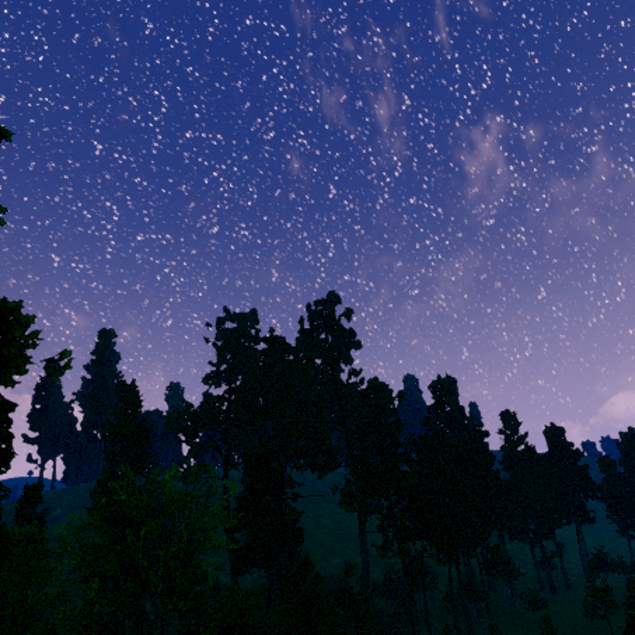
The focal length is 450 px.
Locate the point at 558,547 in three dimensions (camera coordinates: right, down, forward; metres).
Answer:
(42.43, 41.40, 78.97)

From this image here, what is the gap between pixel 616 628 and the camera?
65913 millimetres

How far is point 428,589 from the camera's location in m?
74.7

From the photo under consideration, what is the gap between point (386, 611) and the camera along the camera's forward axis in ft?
226

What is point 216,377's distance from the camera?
253 feet

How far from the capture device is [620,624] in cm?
6710

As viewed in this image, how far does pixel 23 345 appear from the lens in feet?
47.7

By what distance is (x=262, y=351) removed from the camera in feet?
259

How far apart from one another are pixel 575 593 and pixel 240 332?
2944 inches

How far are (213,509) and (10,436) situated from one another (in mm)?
20136

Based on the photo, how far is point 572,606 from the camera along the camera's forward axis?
72.8 metres

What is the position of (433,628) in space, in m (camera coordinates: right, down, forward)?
(18.53, 50.80, 69.98)

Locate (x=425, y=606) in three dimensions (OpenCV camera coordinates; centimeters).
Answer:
(1434, 3942, 5863)

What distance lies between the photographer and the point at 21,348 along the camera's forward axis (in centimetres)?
1437
